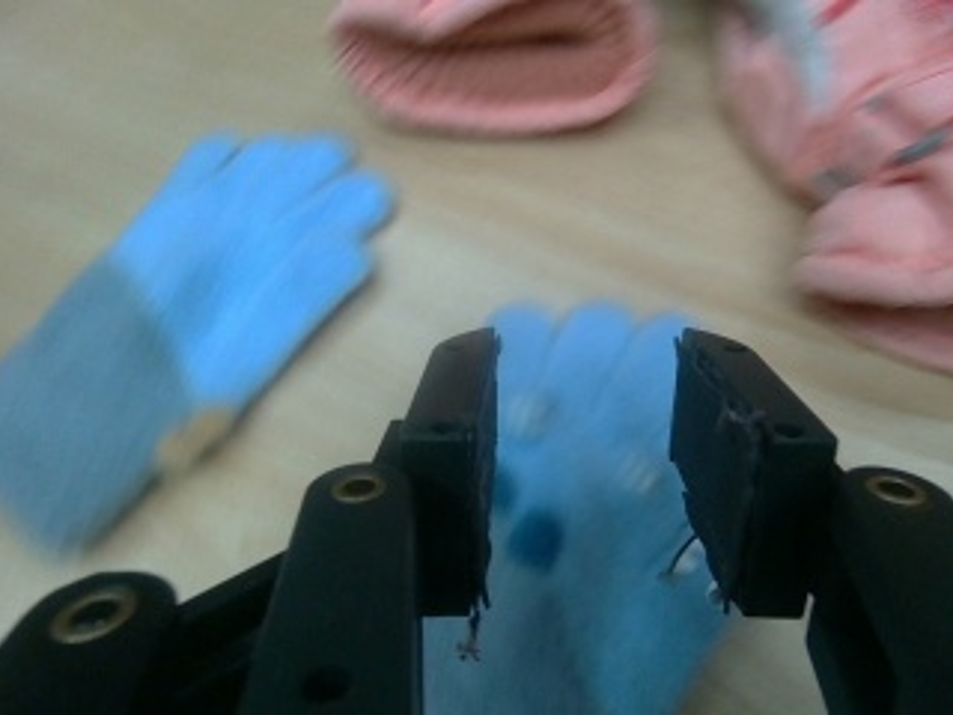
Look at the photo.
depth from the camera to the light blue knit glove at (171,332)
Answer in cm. 16.8cm
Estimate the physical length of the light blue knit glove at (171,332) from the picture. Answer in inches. 5.4in
